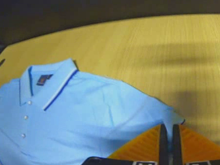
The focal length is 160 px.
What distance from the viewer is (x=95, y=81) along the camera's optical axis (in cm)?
25.6

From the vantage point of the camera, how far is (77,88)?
0.265 m

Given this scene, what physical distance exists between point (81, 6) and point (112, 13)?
0.276 ft

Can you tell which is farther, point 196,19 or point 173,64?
point 196,19

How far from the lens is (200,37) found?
240mm

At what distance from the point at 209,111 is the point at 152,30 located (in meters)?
0.222

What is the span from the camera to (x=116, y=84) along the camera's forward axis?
0.762ft

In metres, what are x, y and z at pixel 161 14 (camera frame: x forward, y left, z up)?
(0.322, -0.112, 0.183)

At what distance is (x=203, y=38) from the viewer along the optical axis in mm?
235

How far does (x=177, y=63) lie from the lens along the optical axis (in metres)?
0.225

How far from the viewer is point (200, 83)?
0.620 feet

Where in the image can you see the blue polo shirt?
(70,116)

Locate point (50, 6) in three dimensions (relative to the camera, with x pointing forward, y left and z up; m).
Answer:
(0.343, 0.174, 0.207)

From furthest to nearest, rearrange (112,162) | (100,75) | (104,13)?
1. (104,13)
2. (100,75)
3. (112,162)

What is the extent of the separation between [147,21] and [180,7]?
0.284 feet

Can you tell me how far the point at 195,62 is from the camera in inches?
8.37

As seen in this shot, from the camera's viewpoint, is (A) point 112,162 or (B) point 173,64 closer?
(A) point 112,162

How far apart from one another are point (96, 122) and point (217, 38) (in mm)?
262
